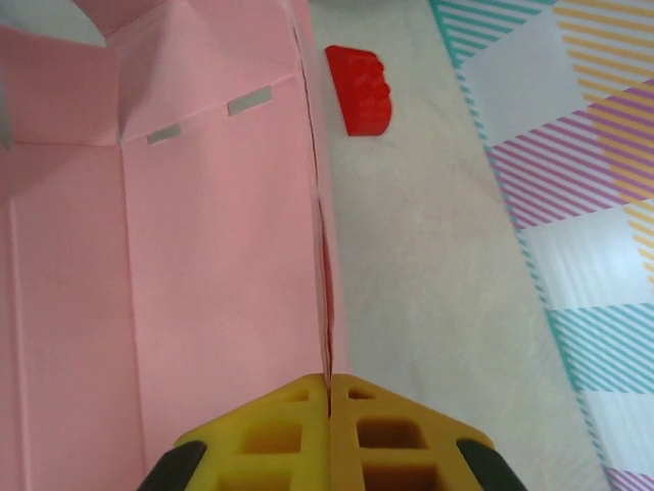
Please compare the spot at pixel <462, 110> and the spot at pixel <145, 273> and say which is nearer to the camera. The spot at pixel <145, 273>.
The spot at pixel <368, 306> is how far from the camera, in m? 0.258 m or so.
What's the depth of the spot at pixel <26, 390> in this frame, in m? Roughly 0.148 m.
Let me know the depth of the spot at pixel <545, 181>. Use m. That's 0.367 m.
Calculate the distance from the spot at pixel <462, 110> to the spot at pixel <368, 306>. Use m. Somewhere around 0.215 m.
Estimate depth: the spot at pixel <30, 440>. Use m. About 0.147 m.
Camera distance of the spot at pixel <477, 386>, in m? The camera is 0.304 m from the spot at pixel <477, 386>.
Based on this photo, what's the distance between the spot at pixel <477, 386> and the spot at pixel <30, 440>, in m? Somewhere around 0.278 m.
